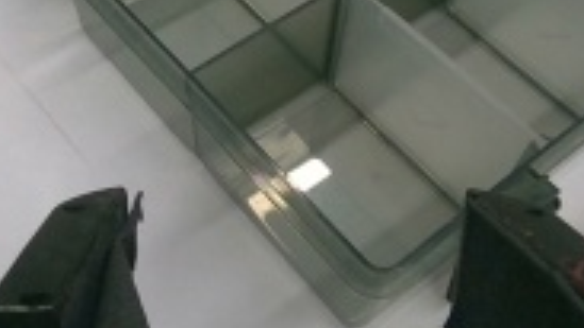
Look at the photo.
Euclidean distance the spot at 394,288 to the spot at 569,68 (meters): 0.098
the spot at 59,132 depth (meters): 0.196
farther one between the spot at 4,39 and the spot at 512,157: spot at 4,39
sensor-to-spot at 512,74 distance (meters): 0.217
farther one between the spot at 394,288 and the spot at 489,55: spot at 489,55
